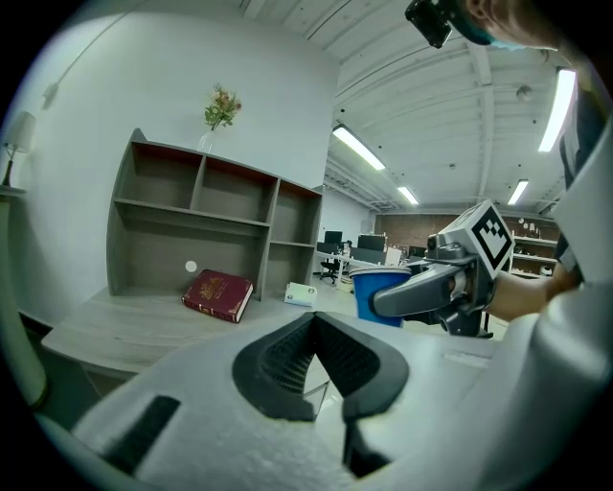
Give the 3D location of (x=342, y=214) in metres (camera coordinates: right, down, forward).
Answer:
(1.029, -0.920, 4.319)

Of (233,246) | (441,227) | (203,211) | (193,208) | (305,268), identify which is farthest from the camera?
(441,227)

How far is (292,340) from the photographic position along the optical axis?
0.257 ft

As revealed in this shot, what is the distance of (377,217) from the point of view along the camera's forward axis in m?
5.29

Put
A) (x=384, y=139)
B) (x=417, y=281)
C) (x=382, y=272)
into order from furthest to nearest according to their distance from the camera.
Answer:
1. (x=384, y=139)
2. (x=382, y=272)
3. (x=417, y=281)

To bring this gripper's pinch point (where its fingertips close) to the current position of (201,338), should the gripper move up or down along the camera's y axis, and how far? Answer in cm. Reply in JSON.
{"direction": "down", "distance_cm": 20.6}

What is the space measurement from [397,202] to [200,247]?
17.196 feet

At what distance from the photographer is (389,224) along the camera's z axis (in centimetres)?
490.1

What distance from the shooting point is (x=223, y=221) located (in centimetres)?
59.1

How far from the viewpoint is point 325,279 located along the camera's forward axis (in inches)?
155.18

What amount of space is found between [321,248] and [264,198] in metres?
3.05

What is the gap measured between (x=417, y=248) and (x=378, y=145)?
9.580 feet

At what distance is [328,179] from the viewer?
147.55 inches

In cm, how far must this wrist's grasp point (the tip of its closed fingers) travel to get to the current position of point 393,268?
8.5

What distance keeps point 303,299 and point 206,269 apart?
0.44m

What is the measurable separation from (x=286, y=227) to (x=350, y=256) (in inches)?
95.58

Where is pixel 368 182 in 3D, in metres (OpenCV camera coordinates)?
(1.605, -1.668, 3.578)

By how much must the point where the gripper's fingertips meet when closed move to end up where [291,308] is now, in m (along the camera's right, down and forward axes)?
(-0.084, 0.230, 0.496)

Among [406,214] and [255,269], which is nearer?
[255,269]

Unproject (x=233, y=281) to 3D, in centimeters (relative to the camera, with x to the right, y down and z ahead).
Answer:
(-28.5, 14.0, 50.0)

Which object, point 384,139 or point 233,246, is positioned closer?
point 233,246

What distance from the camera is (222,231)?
59.8 cm

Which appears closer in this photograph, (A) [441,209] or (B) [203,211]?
(B) [203,211]

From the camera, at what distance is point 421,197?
3548 mm

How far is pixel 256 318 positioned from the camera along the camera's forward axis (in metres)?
0.47

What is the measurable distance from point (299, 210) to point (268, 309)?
1.803ft

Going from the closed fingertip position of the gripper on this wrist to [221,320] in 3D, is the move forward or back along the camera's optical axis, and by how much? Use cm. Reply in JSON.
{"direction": "forward", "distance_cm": 29.4}
